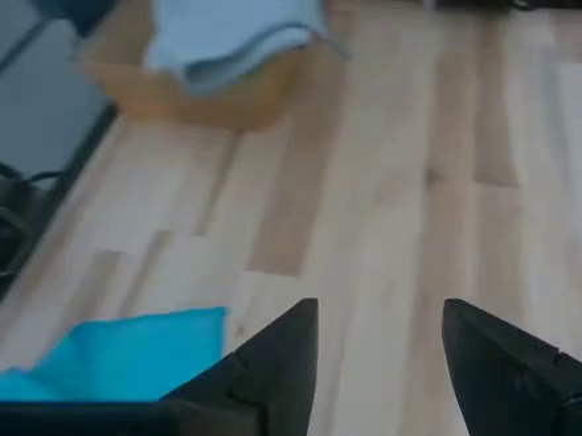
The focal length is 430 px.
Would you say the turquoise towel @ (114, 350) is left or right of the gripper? Left.
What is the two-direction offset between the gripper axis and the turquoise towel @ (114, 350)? Left by 17.4 cm, down by 12.7 cm.
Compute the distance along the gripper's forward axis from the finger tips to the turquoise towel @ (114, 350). Approx. 16.4 cm.
